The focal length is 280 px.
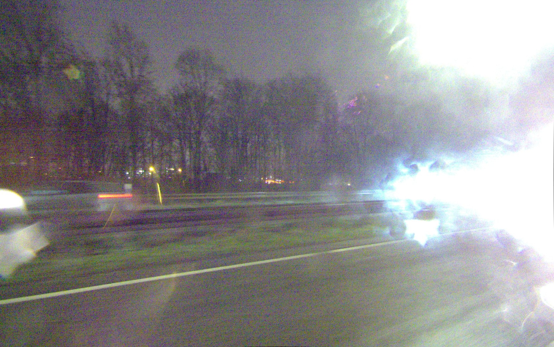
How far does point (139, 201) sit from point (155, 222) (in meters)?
6.57

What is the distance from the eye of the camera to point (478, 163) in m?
12.4

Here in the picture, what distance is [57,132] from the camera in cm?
1878

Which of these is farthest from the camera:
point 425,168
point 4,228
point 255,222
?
point 425,168

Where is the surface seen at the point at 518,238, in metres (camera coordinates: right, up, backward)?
(5.83, -1.48, -6.91)

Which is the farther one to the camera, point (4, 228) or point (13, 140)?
point (13, 140)

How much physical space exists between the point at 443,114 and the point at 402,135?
8953 millimetres

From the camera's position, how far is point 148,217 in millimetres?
5382

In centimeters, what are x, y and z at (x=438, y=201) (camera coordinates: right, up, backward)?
(575, -88, -1024)

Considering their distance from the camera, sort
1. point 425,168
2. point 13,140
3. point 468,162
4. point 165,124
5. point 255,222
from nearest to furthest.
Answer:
point 255,222 < point 468,162 < point 13,140 < point 165,124 < point 425,168

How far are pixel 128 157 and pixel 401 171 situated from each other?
3112 centimetres

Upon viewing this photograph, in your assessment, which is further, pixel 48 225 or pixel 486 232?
pixel 486 232

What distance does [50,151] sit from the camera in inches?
679

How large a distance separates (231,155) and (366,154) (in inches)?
536

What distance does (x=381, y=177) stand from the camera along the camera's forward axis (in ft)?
94.1

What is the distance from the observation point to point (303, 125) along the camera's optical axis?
22.1 m

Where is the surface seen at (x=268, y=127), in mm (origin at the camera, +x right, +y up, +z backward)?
(-899, 3808, -23618)

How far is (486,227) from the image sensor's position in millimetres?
8481

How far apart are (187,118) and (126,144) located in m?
10.5

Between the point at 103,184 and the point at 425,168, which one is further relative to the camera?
the point at 425,168

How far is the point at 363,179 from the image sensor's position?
32.6 m

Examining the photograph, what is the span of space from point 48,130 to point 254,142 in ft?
44.5

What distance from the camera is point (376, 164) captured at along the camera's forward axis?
2941cm
